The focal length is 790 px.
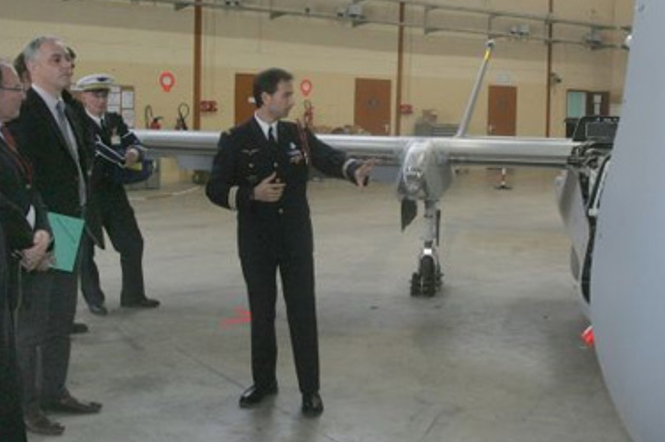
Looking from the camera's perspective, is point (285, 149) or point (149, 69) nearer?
point (285, 149)

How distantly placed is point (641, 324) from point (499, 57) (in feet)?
57.2

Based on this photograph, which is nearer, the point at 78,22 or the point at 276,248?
the point at 276,248

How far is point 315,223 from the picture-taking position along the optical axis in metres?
10.7

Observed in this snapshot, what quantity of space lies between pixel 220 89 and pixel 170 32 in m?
1.32

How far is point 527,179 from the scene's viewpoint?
17657mm

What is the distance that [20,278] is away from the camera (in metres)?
3.55

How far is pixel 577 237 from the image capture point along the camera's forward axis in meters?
4.42

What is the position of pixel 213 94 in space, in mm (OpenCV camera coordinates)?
(-2113, -2265, 14245)

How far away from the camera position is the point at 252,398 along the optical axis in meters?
4.23

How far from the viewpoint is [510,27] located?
722 inches

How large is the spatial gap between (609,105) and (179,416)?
61.8ft

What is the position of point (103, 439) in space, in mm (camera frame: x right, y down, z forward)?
(-1060, 1012, 3896)

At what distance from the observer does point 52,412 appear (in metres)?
4.22

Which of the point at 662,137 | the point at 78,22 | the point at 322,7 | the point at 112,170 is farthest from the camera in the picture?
the point at 322,7

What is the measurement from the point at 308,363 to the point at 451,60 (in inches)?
562

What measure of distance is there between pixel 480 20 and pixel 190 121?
24.6 feet

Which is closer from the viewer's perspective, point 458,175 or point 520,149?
point 520,149

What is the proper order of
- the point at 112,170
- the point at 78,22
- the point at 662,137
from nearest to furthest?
the point at 662,137 < the point at 112,170 < the point at 78,22

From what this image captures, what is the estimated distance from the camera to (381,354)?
514 cm

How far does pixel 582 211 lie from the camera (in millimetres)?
4299

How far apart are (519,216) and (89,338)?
753 centimetres

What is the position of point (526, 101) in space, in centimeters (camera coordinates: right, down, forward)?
(475, -293, 1901)
